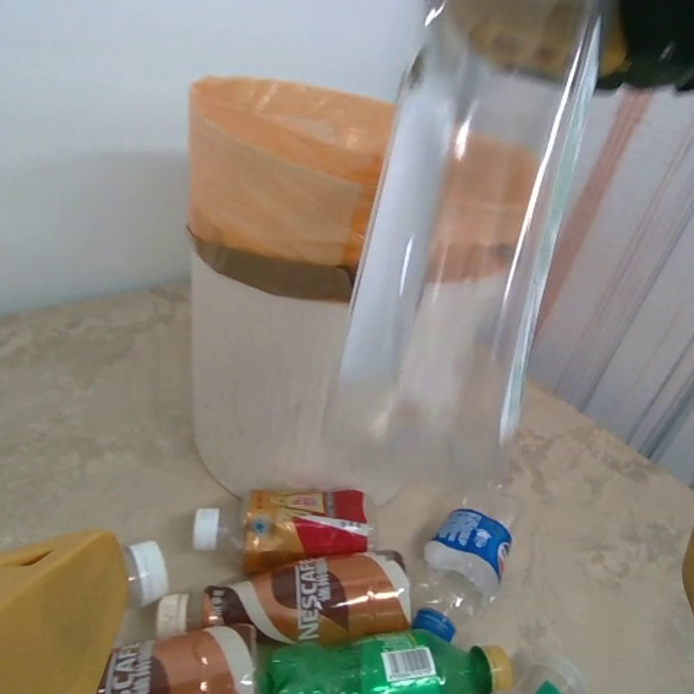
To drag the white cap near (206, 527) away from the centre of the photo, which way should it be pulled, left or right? left
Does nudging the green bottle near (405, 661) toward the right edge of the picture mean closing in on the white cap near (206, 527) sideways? no
